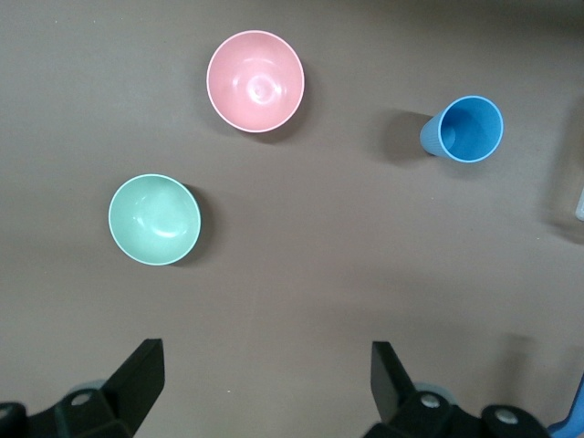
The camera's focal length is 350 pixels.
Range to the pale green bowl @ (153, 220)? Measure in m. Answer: 0.558
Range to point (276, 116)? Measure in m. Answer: 0.519
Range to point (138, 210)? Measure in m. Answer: 0.547
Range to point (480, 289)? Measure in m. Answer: 0.574
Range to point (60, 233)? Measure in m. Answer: 0.567
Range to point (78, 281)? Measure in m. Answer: 0.578
